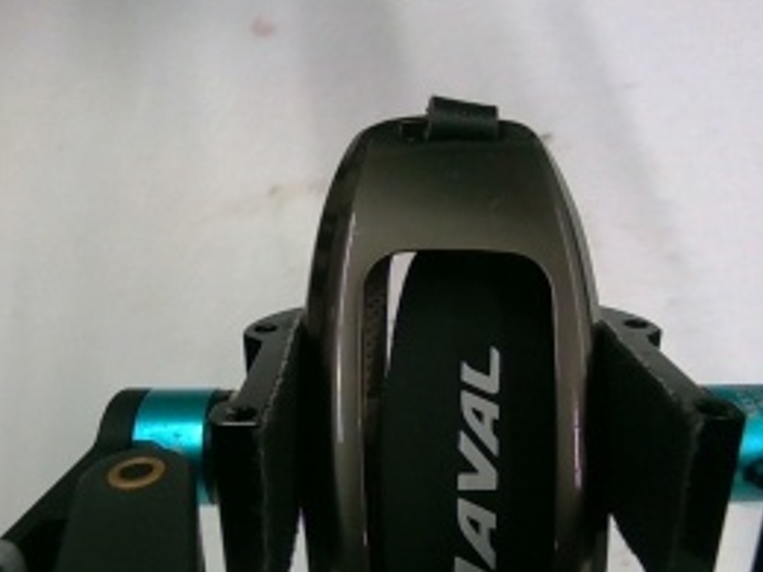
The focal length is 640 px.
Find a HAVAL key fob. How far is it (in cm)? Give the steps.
Location: (447, 420)
Opposite edges: (303, 391), (585, 391)
Size in pixels = 585 - 303 = 282 px
True size: about 3.3 cm
Depth = focal length * true size / size in pixels = 640 * 3.3 / 282 = 7.5 cm
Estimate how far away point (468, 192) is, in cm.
8.2
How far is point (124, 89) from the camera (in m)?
0.268
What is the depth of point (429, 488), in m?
0.073
